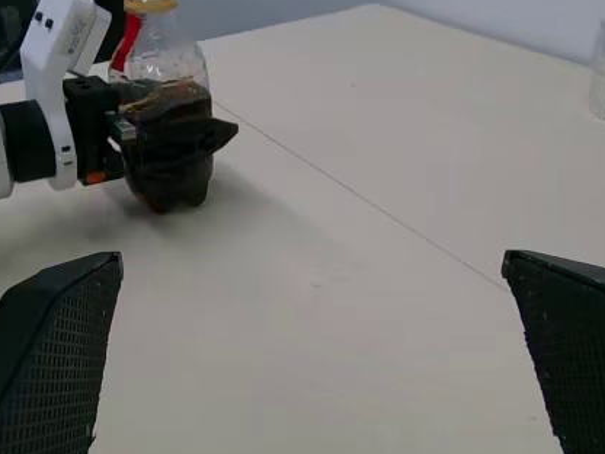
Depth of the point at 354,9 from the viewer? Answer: 799 millimeters
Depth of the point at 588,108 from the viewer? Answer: 549 millimeters
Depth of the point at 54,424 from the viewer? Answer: 70 millimeters
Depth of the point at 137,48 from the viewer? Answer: 340 millimeters
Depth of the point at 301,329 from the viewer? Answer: 312 millimeters
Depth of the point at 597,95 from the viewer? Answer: 524 millimeters
